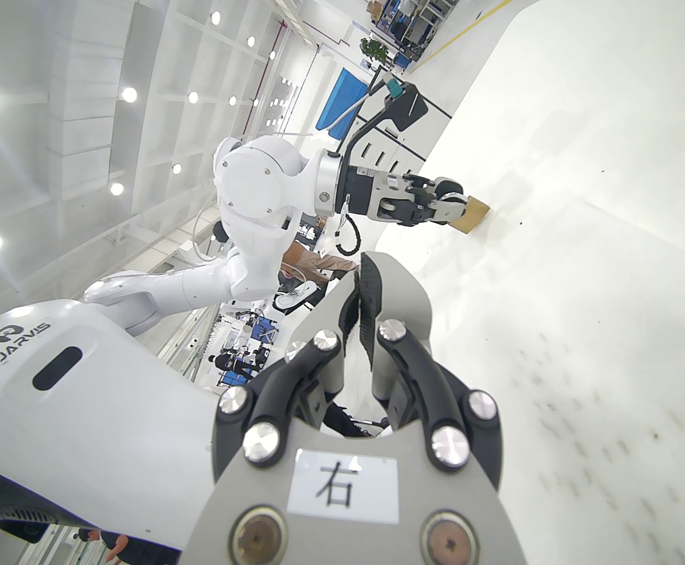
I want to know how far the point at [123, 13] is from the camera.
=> That's 2.41 metres.
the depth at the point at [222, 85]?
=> The camera is 4.58 metres from the point at [222, 85].
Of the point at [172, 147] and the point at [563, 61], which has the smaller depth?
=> The point at [563, 61], by the look of it.
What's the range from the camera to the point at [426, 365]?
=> Somewhere near 0.07 metres.
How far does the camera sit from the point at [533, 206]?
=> Looks like 0.25 metres.
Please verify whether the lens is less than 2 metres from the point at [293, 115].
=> No
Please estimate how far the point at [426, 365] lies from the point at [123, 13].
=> It's about 4.32 metres.
